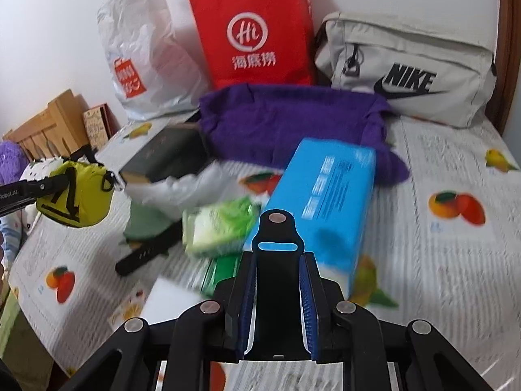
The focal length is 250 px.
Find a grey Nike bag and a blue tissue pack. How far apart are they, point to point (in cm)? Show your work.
Grey Nike bag: pixel (431, 72), depth ≈ 33.7 cm
Blue tissue pack: pixel (325, 184), depth ≈ 22.5 cm
Difference across the image ≈ 30.3 cm
Depth difference = 33.7 − 22.5 = 11.2 cm
Total distance = √(difference across the image² + depth difference²) = √(30.3² + 11.2²) = 32.3 cm
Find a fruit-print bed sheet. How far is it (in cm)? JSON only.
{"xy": [458, 250], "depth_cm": 21.4}
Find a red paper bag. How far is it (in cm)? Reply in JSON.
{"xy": [255, 27], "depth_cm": 41.0}
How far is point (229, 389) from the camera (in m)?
0.158
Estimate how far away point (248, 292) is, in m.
0.085
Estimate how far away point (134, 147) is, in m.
0.470
